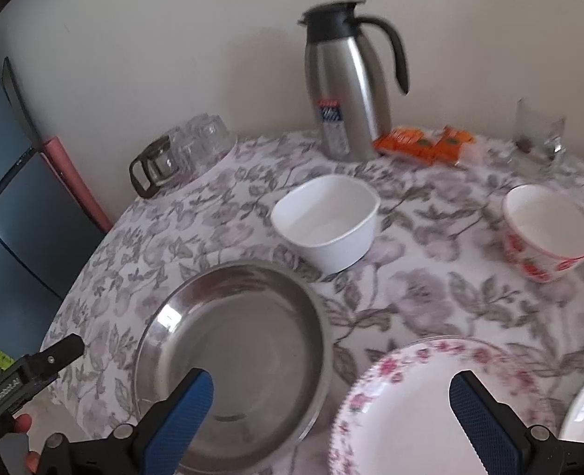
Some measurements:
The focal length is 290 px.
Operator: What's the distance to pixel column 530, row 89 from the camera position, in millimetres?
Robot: 339 mm
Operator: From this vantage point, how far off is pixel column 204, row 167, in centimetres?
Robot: 59.6 cm
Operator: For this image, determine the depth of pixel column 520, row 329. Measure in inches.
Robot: 7.7 in
